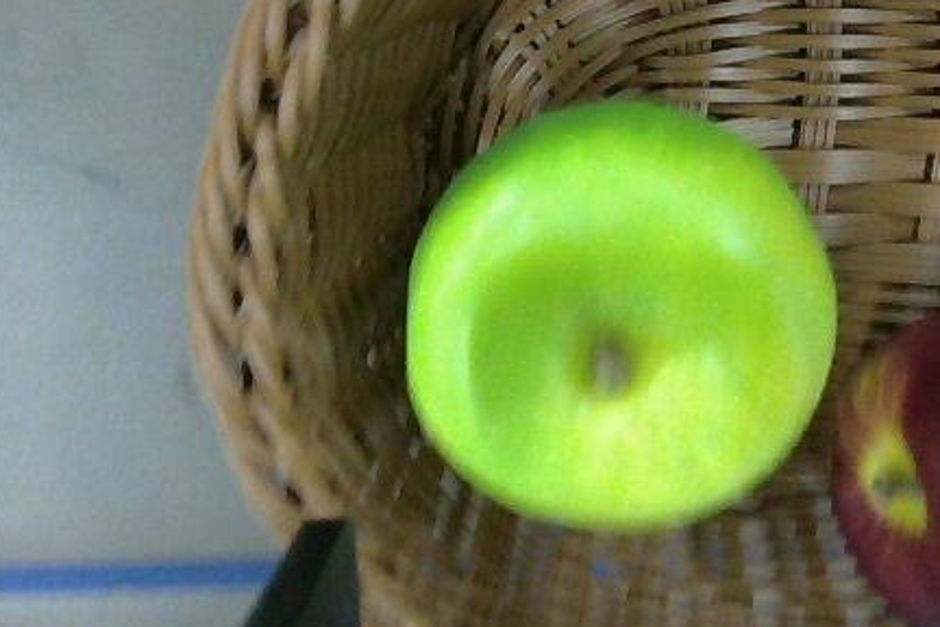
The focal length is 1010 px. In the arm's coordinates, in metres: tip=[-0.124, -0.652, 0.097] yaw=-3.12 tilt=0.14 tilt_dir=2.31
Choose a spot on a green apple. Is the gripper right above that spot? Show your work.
Green apple: at (619, 323)
Where the gripper would land: (594, 315)
Gap right in the picture ≈ -0.001 m
Gap up in the picture ≈ 0.024 m
Picture right, in the arm's axes = (cos(yaw), sin(yaw)) = (cos(-3.12), sin(-3.12)) = (-1.000, -0.022)
Picture up, in the arm's axes = (-sin(yaw), cos(yaw)) = (0.022, -1.000)
Move = gap right × picture right + gap up × picture up = -0.001 × (-1.000, -0.022) + 0.024 × (0.022, -1.000) = (0.002, -0.024) m
Goal = tip + move = (-0.124, -0.652) + (0.002, -0.024) = (-0.122, -0.676) m
Distance to move = √(0.002² + (-0.024)²) = 0.024 m
Lined up (within 0.02 m)? 0.024 ≥ 0.02, so no
